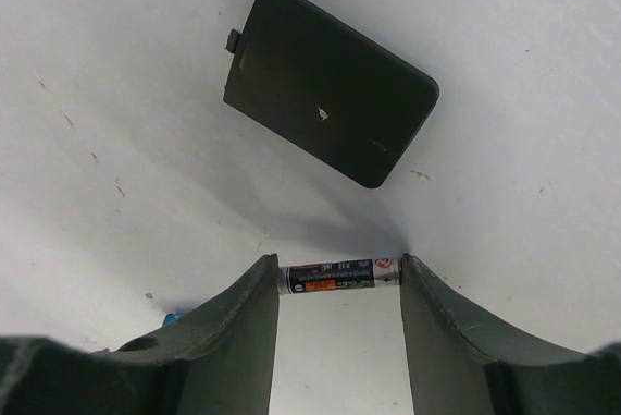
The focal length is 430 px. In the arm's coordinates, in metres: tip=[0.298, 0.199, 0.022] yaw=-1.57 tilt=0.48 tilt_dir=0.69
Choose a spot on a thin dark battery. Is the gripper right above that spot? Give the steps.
Thin dark battery: pixel (338, 276)
Going straight down, the gripper lands at: (341, 266)
Offset right in the image ≈ 0.000 m
Offset up in the image ≈ -0.001 m
Image right, in the arm's axes = (cos(yaw), sin(yaw)) = (cos(-1.57), sin(-1.57)) = (0.001, -1.000)
Image up, in the arm's axes = (-sin(yaw), cos(yaw)) = (1.000, 0.001)
Move = offset right × image right + offset up × image up = 0.000 × (0.001, -1.000) + (-0.001) × (1.000, 0.001) = (-0.001, 0.000) m
New position = tip + move = (0.298, 0.199) + (-0.001, 0.000) = (0.297, 0.199) m
Distance to move = √((-0.001)² + 0.000²) = 0.001 m
Lined up (within 0.02 m)? 0.001 < 0.02, so yes
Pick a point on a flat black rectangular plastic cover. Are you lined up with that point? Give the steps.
Flat black rectangular plastic cover: pixel (330, 83)
Going straight down, the gripper lands at: (341, 266)
Offset right in the image ≈ -0.003 m
Offset up in the image ≈ 0.062 m
Image right, in the arm's axes = (cos(yaw), sin(yaw)) = (cos(-1.57), sin(-1.57)) = (0.001, -1.000)
Image up, in the arm's axes = (-sin(yaw), cos(yaw)) = (1.000, 0.001)
Move = offset right × image right + offset up × image up = -0.003 × (0.001, -1.000) + 0.062 × (1.000, 0.001) = (0.062, 0.003) m
New position = tip + move = (0.298, 0.199) + (0.062, 0.003) = (0.360, 0.202) m
Distance to move = √(0.062² + 0.003²) = 0.062 m
Lined up (within 0.02 m)? 0.062 ≥ 0.02, so no
